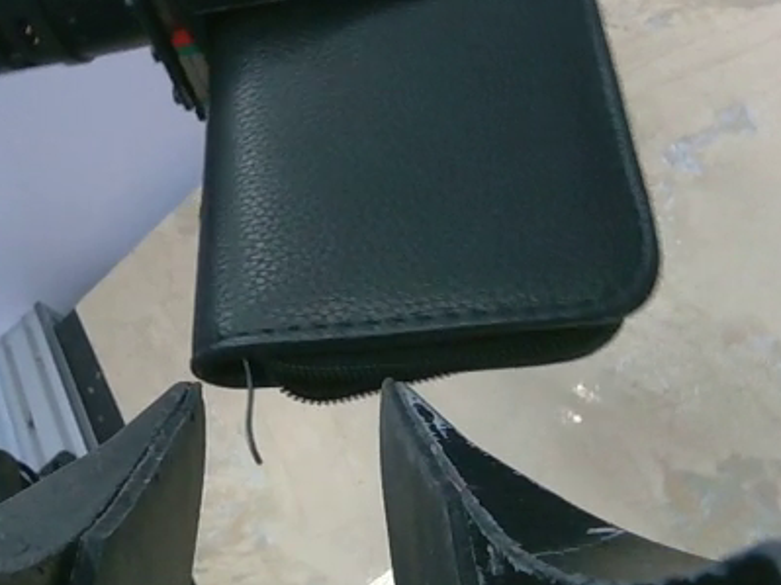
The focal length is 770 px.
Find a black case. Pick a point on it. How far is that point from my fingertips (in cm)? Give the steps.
Where the fingertips would meet: at (288, 398), depth ≈ 14.9 cm
Black case: at (425, 206), depth ≈ 17.4 cm
Ahead = object depth - fingertip depth = 17.4 - 14.9 = 2.5 cm
Right of the fingertips ≈ 3.1 cm
Down from the fingertips ≈ -4.0 cm
Distance = sqrt(ahead^2 + right^2 + down^2) = sqrt(2.5^2 + 3.1^2 + (-4.0)^2) = 5.6 cm
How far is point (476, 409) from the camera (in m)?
0.468
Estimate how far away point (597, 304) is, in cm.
15.6
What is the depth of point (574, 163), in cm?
17.0
